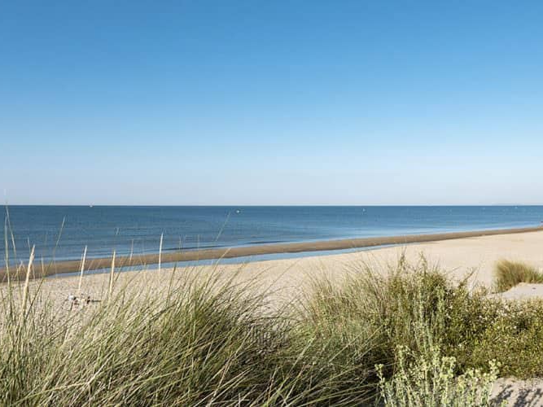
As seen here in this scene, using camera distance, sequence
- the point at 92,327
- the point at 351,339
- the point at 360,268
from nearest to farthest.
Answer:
the point at 92,327 → the point at 351,339 → the point at 360,268

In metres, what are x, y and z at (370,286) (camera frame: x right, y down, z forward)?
(1.27, 1.06, 5.47)

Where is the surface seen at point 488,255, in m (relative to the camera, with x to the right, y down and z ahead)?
(11.00, 2.64, 21.39)

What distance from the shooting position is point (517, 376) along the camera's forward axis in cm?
414

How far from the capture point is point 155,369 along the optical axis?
98.9 inches

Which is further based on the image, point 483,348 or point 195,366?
point 483,348

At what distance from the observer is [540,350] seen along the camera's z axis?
451 centimetres

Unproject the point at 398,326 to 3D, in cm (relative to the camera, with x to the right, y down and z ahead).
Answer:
(144, 139, 482)

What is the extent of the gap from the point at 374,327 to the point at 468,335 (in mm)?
1182

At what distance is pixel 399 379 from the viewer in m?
3.35

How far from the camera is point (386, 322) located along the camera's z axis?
473 centimetres

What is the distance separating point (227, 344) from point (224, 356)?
20cm

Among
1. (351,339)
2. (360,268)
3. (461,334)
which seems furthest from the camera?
(360,268)

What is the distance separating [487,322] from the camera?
5.37 metres

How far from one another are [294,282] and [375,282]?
336 inches

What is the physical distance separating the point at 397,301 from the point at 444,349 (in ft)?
2.68

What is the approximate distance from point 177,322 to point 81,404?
30.0 inches

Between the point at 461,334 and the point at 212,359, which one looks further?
the point at 461,334

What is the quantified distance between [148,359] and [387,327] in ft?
10.4

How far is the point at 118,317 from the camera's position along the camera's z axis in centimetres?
274

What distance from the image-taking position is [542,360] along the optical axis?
4.24m

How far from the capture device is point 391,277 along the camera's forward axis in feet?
18.3
